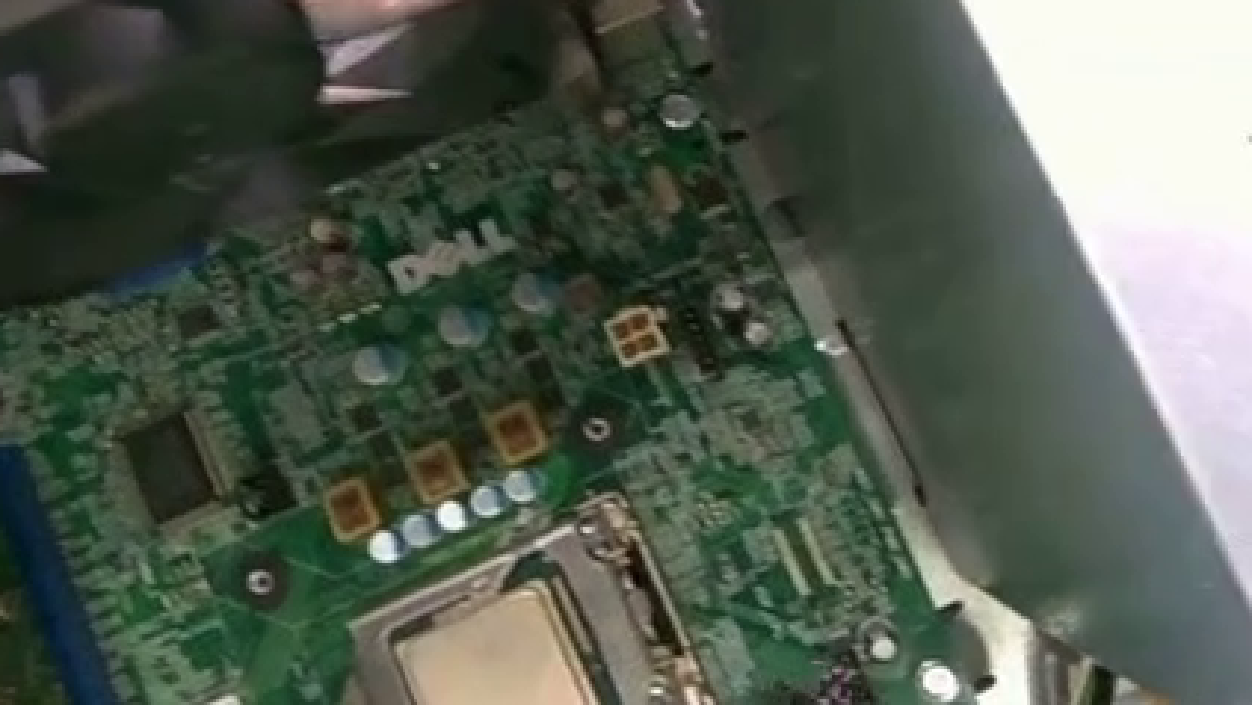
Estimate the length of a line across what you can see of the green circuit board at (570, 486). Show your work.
True span ≈ 15.9 cm
Opposite edges: (109, 661), (832, 387)
Span in pixels = √((832 − 109)² + (661 − 387)²) = 773 px
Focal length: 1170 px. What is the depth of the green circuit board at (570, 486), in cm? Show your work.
Distance = focal length × true span / span in pixels = 1170 × 15.9 / 773 = 24.1 cm
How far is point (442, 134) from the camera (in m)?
0.202
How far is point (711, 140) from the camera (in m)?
0.259
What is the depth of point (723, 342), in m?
0.253
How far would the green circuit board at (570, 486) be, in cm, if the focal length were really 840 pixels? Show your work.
Distance = focal length × true span / span in pixels = 840 × 15.9 / 773 = 17.3 cm
